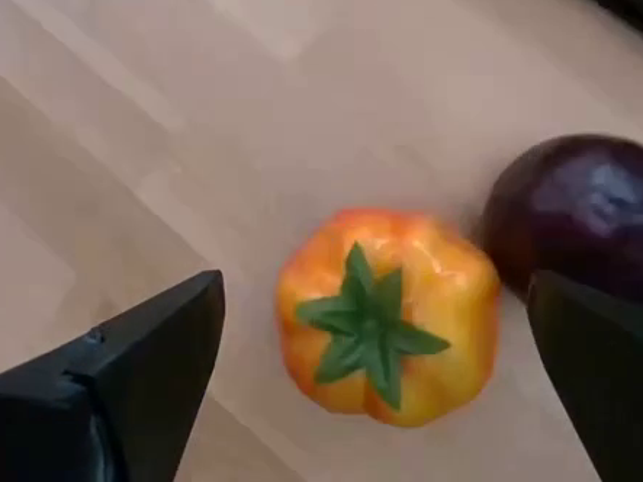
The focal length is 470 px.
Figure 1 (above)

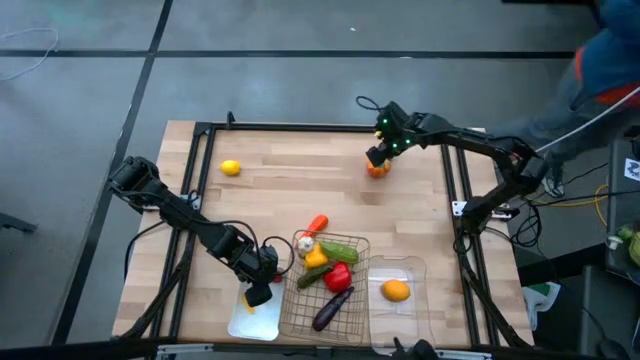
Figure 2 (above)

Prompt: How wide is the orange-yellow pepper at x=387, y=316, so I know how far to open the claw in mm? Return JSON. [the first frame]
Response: {"estimate_mm": 74}

